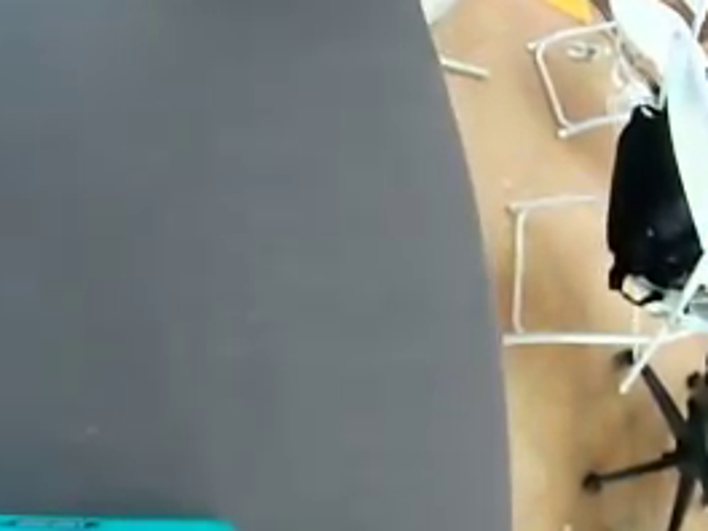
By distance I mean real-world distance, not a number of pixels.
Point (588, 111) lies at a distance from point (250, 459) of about 1.866 m.
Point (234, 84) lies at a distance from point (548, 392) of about 1.145 m.
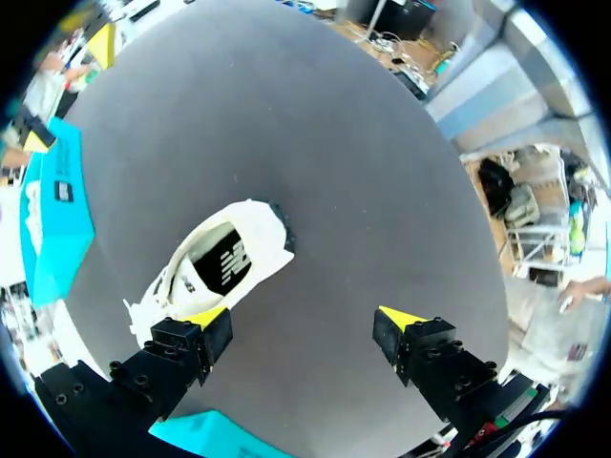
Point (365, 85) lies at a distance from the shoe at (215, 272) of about 0.364 m.
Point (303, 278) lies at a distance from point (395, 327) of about 0.186 m.
